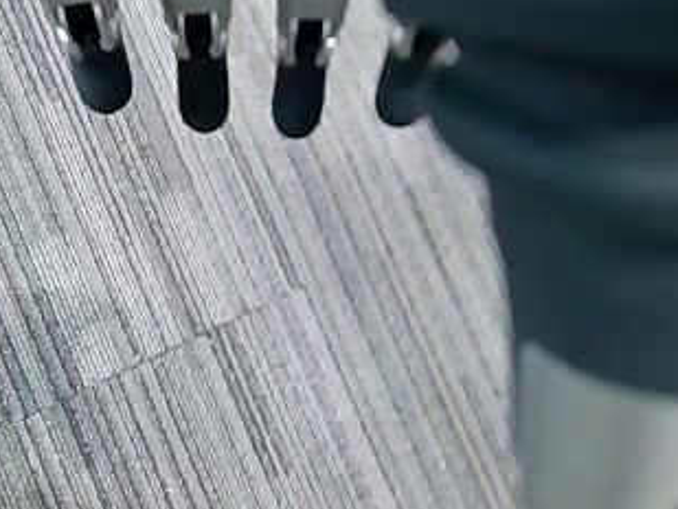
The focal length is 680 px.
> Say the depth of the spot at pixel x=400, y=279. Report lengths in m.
0.537 metres
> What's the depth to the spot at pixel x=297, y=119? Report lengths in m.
0.171 metres
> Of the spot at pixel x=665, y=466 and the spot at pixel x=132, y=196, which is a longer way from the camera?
The spot at pixel x=132, y=196
